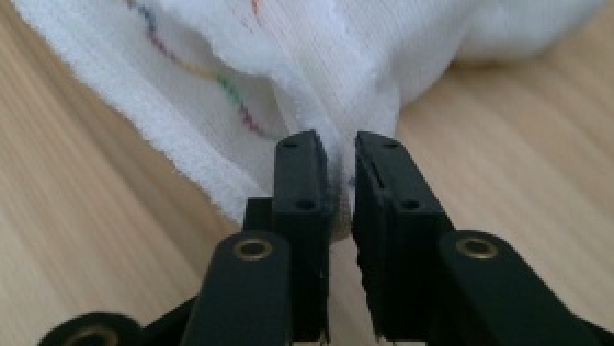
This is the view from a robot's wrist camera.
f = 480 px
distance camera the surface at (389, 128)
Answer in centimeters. 12.1 centimeters
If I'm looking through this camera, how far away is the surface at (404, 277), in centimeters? 7.6 centimeters
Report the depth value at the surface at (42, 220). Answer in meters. 0.118 meters
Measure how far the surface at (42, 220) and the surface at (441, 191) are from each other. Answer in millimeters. 109 millimeters
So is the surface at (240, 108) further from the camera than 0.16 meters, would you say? no
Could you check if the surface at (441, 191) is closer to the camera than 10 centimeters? no
